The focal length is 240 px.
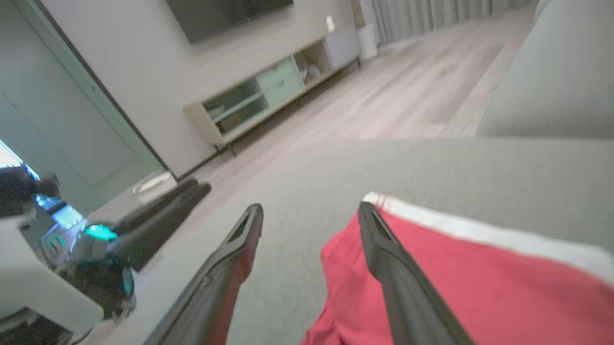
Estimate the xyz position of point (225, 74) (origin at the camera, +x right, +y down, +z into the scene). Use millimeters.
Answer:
(-743, -1066, 2128)

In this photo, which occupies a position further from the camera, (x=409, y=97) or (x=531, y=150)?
(x=409, y=97)

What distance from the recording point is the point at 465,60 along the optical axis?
65.14 inches

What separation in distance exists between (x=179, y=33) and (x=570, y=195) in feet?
7.940

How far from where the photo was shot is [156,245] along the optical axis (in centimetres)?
17.6

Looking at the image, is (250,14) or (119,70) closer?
(119,70)

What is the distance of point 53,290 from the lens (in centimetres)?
12.9

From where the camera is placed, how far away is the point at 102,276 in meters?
0.163

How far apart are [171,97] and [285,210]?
2021 mm

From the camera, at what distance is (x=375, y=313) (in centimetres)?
14.1

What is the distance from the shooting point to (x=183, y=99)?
1949 millimetres

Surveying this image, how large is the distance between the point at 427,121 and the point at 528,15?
193.5cm

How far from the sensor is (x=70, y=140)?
2.040m

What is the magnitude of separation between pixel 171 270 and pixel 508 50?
86.59 inches

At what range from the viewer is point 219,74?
2.101 metres

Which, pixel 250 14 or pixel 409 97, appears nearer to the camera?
pixel 409 97

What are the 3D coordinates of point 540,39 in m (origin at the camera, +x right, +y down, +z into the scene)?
(0.595, -0.391, 0.568)
